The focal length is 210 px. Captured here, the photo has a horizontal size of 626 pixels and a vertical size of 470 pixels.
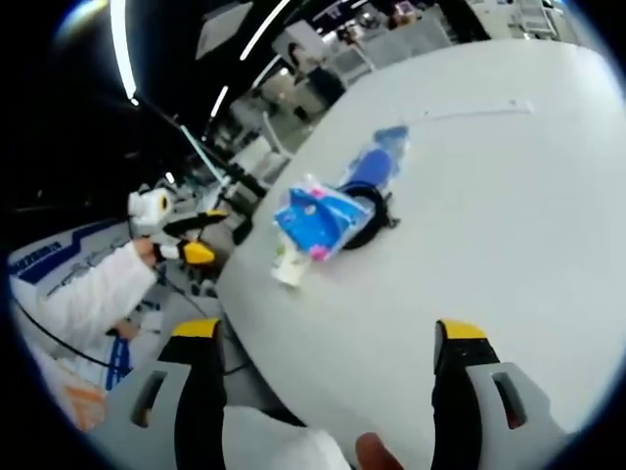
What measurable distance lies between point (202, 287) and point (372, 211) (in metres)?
1.198

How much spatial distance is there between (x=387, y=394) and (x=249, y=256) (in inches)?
18.35

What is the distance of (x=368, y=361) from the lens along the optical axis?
0.192 m

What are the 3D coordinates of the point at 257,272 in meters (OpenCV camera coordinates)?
(-0.154, 0.101, 0.452)

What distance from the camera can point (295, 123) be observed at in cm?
431.0

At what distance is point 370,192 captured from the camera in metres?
0.309

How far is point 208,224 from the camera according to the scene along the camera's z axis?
378 mm

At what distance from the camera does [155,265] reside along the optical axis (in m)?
0.304

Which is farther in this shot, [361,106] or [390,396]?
[361,106]

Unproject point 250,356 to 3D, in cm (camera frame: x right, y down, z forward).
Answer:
(-13.6, 23.5, 31.0)

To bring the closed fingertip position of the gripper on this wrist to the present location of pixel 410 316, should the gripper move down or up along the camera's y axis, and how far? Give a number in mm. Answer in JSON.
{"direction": "down", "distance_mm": 39}

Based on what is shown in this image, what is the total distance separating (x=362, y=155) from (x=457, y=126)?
20.5cm

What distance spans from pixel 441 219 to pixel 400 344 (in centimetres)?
15.5

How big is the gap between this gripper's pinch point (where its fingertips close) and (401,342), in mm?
109

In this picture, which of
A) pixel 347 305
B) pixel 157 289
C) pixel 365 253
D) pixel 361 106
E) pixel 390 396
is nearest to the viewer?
pixel 390 396

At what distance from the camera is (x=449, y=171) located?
254 millimetres

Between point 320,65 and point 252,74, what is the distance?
1.774 m

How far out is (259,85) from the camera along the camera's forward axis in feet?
11.850

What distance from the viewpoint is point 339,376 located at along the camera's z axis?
0.658 ft

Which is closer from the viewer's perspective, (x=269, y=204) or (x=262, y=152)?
(x=269, y=204)

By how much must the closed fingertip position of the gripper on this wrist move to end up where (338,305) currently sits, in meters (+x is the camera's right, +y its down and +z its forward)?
(0.008, 0.048, 0.137)

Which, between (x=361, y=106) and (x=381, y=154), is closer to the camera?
(x=381, y=154)

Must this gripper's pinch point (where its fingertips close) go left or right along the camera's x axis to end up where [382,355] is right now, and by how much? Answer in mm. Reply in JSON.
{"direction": "right", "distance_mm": 51}

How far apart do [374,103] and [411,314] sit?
0.614 metres

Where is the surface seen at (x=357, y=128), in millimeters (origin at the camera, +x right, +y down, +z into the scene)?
(90, -277, 522)

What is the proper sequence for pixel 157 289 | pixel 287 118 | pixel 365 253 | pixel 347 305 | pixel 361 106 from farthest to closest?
pixel 287 118
pixel 157 289
pixel 361 106
pixel 365 253
pixel 347 305

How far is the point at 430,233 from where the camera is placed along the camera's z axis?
0.231 m
